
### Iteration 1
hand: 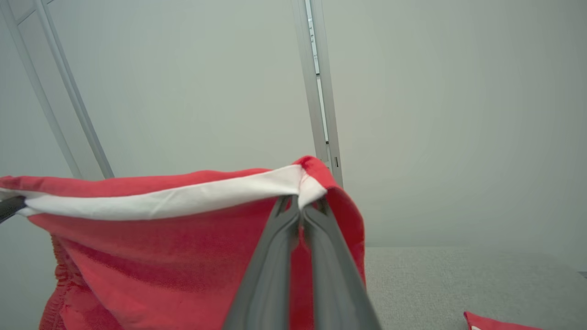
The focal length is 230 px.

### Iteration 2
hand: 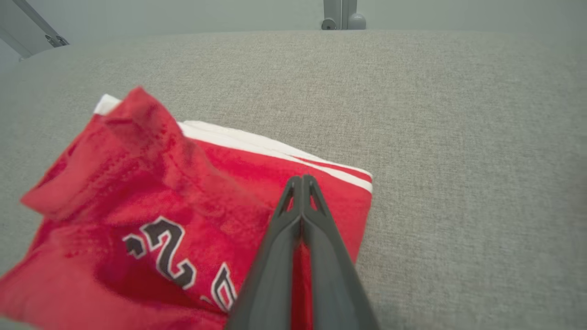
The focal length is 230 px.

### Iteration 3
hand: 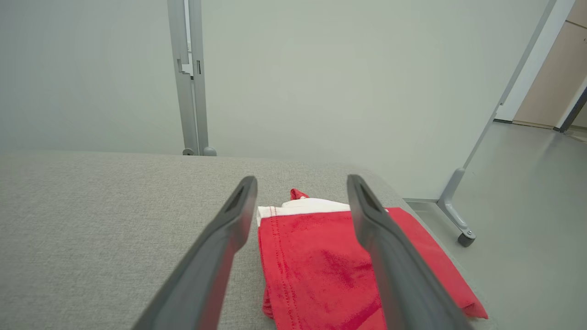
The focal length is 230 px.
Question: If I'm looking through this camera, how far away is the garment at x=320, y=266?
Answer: 7.6 inches.

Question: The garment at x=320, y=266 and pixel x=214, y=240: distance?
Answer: 5.6 inches.

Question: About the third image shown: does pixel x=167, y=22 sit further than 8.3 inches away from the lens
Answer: Yes.

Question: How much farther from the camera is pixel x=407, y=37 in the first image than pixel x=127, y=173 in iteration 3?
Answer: 3.6 inches.

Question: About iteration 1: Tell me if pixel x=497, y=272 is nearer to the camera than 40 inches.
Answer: Yes.

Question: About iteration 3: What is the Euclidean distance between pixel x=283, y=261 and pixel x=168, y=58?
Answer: 23.1 inches.

